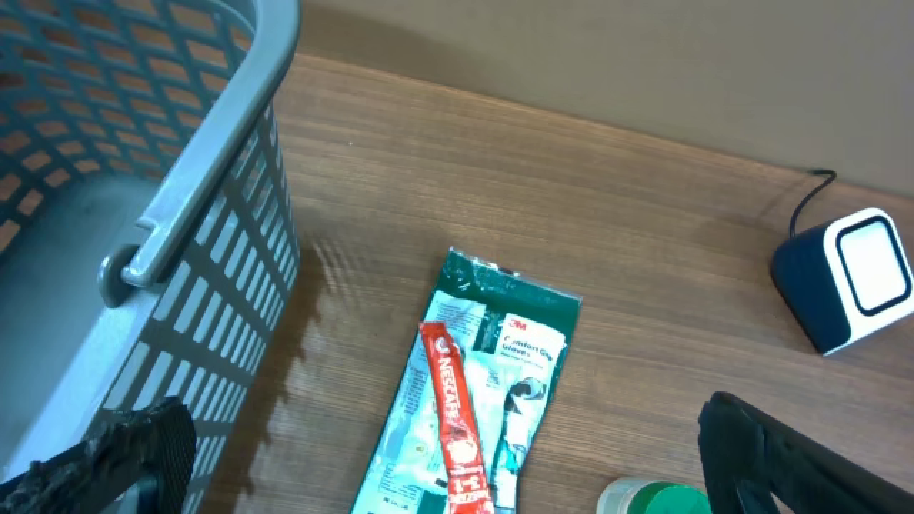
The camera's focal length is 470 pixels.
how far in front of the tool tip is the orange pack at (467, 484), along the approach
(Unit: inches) 7 inches
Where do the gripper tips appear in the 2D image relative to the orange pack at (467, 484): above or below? above
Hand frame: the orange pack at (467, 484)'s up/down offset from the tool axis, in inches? down 9 inches
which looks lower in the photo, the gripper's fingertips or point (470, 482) point (470, 482)
